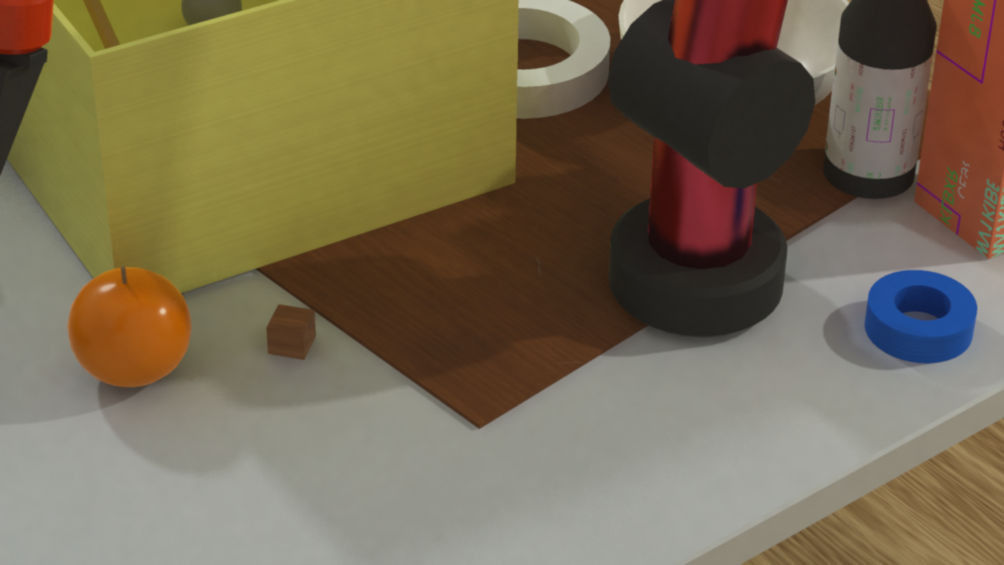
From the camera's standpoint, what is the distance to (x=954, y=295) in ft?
4.290

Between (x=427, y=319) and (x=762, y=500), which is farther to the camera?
(x=427, y=319)

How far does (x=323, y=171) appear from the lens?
1332 mm

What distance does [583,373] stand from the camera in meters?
1.279

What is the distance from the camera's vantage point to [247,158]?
129.9cm

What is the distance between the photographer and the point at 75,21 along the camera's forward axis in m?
1.554

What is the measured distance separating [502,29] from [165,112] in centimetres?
21.1

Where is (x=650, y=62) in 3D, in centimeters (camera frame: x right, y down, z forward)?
(7.9, -11.8, 123.8)

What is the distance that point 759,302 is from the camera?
4.252ft

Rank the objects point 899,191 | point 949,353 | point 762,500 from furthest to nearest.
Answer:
point 899,191 > point 949,353 > point 762,500

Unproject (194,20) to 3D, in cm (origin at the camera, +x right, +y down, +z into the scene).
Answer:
(-20.1, -17.2, 151.9)

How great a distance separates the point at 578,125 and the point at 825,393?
286 mm

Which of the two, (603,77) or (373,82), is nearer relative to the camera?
(373,82)

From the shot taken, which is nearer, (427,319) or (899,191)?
(427,319)

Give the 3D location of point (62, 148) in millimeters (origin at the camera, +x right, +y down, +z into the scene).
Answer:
(-248, -76, 1309)

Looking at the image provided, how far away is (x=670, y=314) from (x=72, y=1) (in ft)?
1.710

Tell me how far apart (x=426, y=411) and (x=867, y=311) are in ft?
0.845

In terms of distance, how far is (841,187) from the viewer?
55.62 inches

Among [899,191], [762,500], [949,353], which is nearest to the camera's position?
[762,500]

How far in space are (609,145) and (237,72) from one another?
28.4 cm

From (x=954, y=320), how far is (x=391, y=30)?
0.353 metres

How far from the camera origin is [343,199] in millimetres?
1352

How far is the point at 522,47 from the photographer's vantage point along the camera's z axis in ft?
5.053
